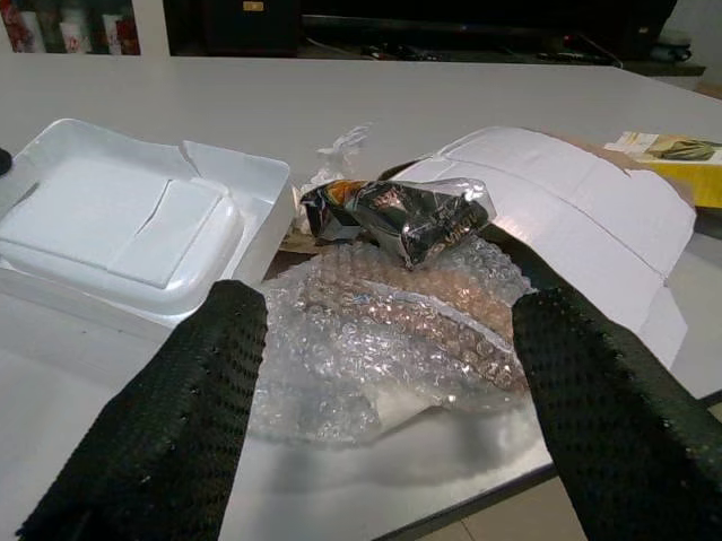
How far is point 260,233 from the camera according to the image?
0.213 meters

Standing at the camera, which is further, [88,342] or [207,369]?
[88,342]

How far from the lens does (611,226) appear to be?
24.9cm

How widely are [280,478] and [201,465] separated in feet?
0.345

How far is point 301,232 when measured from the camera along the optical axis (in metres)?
0.251

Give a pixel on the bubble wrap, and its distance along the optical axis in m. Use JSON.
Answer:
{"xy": [394, 337], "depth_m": 0.165}

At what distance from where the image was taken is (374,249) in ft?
0.652

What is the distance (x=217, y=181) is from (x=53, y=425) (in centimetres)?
12.8

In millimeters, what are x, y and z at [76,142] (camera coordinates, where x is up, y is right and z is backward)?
(67, -150, -240)

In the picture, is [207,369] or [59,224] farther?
[59,224]

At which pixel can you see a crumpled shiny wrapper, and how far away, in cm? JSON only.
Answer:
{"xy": [394, 214], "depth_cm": 19.6}

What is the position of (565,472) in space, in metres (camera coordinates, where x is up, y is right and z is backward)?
(-0.035, 0.036, -0.080)

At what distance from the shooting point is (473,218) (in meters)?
0.199

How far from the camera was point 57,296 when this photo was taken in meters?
0.202

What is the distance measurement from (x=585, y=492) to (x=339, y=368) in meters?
0.101

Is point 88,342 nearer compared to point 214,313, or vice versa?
point 214,313

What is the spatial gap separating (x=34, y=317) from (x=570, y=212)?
0.269m

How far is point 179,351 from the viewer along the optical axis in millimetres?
70

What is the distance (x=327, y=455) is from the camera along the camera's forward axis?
0.168m
